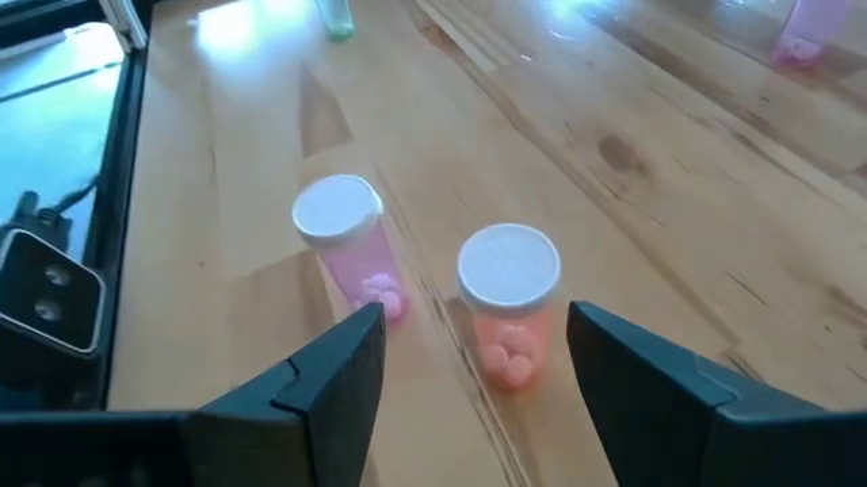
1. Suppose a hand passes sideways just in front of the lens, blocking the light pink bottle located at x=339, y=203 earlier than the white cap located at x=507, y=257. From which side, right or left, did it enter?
left
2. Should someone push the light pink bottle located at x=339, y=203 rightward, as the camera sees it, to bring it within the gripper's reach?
yes
